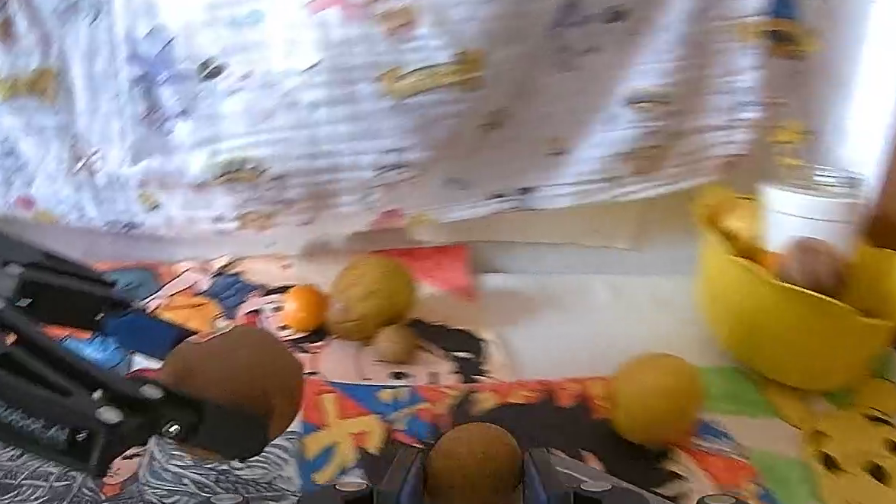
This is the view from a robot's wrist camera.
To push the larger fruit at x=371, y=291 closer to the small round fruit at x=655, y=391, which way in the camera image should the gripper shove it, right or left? Right.
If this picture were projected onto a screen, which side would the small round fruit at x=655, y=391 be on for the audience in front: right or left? Right.
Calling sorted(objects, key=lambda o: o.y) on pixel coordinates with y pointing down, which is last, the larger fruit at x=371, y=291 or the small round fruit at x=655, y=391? The small round fruit.
